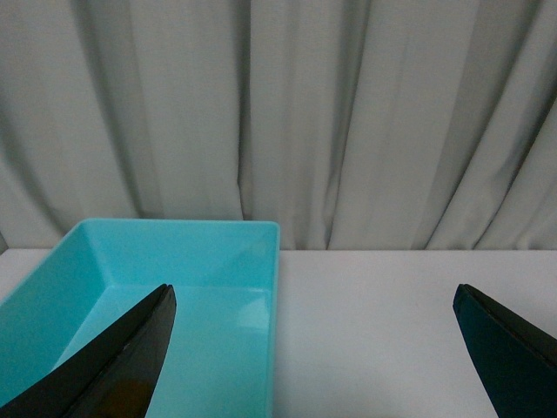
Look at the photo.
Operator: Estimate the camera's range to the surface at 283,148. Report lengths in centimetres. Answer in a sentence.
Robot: The surface at 283,148 sits 42.7 cm from the camera.
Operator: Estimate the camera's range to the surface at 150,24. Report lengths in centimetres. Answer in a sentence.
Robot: The surface at 150,24 sits 34.4 cm from the camera.
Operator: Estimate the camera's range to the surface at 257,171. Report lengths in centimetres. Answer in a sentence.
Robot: The surface at 257,171 sits 44.6 cm from the camera.
